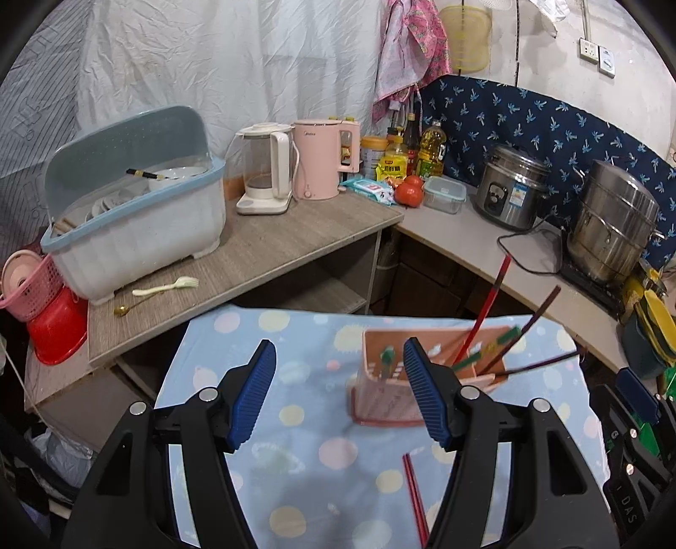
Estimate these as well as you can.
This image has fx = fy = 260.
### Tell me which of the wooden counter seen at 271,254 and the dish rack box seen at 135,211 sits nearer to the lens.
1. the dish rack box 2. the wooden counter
1

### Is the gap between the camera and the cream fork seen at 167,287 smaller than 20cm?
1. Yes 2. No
2

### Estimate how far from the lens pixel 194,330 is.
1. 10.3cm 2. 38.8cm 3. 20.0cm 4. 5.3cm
2

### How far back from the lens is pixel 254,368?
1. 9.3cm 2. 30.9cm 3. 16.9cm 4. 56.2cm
1

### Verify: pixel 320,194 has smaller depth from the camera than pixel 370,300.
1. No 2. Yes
2

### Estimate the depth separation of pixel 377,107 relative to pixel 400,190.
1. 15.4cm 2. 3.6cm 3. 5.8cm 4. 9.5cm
1

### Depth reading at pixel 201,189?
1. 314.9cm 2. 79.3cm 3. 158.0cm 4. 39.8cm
4

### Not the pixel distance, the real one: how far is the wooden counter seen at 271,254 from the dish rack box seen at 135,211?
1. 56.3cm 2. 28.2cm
2

